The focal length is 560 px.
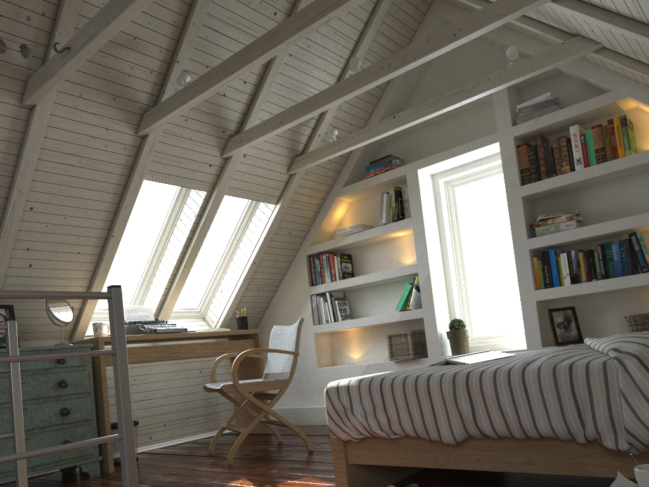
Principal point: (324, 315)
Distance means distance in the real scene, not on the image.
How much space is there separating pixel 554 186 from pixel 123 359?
2.73m

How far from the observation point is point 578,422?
1.48 m

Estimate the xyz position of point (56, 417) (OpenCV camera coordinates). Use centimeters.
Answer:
(-147, 56, 306)

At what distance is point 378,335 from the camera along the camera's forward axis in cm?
441

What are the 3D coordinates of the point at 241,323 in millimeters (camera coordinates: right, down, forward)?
(-637, 55, 4293)

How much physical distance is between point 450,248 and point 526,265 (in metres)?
0.71

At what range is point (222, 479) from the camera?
107 inches

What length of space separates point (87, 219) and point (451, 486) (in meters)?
2.49

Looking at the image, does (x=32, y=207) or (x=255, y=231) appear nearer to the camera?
(x=32, y=207)

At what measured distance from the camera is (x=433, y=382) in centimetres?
177

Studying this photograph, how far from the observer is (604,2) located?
2068mm

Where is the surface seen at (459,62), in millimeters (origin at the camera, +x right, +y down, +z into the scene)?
(953, -1784, 3924)

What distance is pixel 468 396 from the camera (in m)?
1.68

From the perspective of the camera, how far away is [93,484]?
9.73 ft

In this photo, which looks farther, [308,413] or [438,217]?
[308,413]

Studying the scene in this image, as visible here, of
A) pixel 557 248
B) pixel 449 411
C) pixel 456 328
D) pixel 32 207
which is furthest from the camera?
pixel 456 328

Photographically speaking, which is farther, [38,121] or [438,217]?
[438,217]

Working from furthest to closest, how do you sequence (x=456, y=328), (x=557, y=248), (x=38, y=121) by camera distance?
(x=456, y=328), (x=557, y=248), (x=38, y=121)

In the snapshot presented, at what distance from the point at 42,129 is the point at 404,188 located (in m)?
2.35

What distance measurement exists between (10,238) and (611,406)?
295cm

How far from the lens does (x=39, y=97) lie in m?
2.58

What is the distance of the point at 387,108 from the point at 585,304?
1975 millimetres

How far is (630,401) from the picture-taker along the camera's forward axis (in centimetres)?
134
